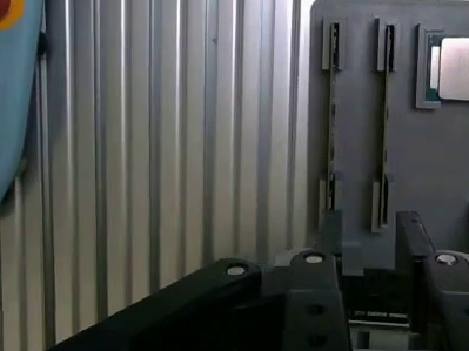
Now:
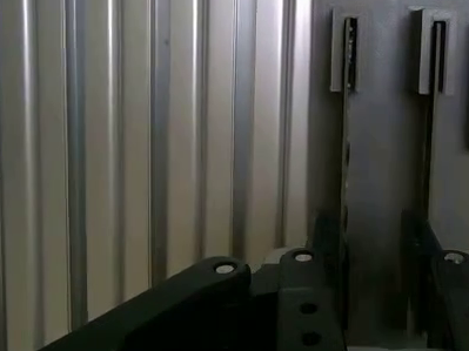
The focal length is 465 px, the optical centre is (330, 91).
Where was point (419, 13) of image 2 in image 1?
[377, 20]
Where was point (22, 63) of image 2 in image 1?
[120, 53]
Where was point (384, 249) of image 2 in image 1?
[359, 175]
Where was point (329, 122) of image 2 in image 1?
[322, 92]
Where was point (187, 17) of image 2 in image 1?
[229, 22]
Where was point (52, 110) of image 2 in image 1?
[139, 84]
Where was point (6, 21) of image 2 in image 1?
[110, 26]
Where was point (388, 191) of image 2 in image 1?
[361, 137]
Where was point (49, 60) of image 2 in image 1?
[138, 51]
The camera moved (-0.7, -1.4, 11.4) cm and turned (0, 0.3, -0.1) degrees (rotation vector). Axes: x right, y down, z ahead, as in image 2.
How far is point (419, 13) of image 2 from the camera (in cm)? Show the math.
Same point in image 1: (377, 20)
Lens distortion: small
With the camera's turn undone = (377, 20) rotated by (0, -0.3, 0.1) degrees = (375, 20)
Shift in x = 375 − 419 = -44 px
Pixels from centre = 375 − 330 = 45 px
Depth = (focal length × move right − pixels from centre × move ahead) ÷ shift = (465 × (-0.7) − 45 × 11.4) ÷ (-44) = (-325.5 − 513) ÷ (-44) = -838.5 ÷ (-44) = 19.1 cm
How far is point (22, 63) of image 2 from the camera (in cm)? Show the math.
Same point in image 1: (120, 53)
Lens distortion: small
With the camera's turn undone = (120, 53) rotated by (0, -0.3, 0.1) degrees = (117, 53)
Shift in x = 117 − 22 = 95 px
Pixels from centre = 117 − 330 = -213 px
Depth = (focal length × move right − pixels from centre × move ahead) ÷ shift = (465 × (-0.7) − (-213) × 11.4) ÷ 95 = (-325.5 − (-2428.2)) ÷ 95 = 2102.7 ÷ 95 = 22.1 cm
